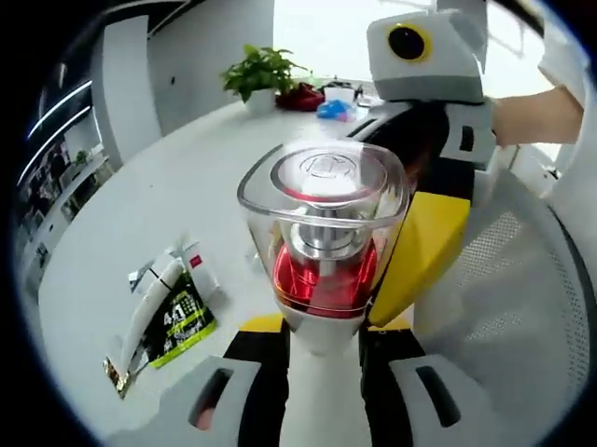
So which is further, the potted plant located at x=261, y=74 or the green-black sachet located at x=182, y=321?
The potted plant
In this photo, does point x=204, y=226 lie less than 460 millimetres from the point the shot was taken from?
Yes
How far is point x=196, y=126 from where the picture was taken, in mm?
808 millimetres
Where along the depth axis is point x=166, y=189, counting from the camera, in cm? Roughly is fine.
37 centimetres
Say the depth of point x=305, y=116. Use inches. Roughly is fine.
28 inches
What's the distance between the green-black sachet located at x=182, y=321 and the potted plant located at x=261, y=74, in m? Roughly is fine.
0.86 metres
